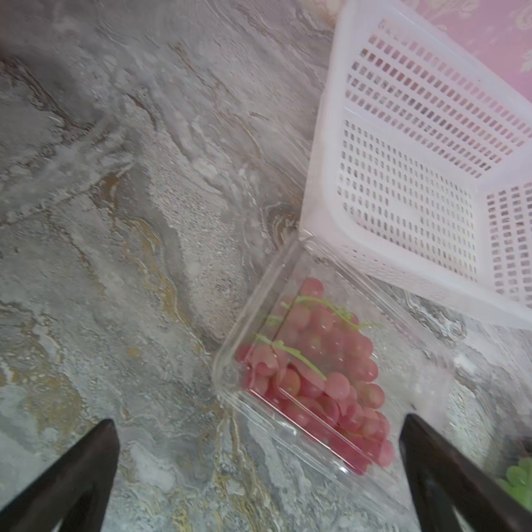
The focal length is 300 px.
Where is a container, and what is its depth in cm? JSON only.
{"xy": [404, 366], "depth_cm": 31.2}
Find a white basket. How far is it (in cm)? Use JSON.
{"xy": [448, 196], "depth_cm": 40.6}
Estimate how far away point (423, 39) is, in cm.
30.8
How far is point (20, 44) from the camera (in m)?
0.246
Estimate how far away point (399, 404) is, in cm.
29.7
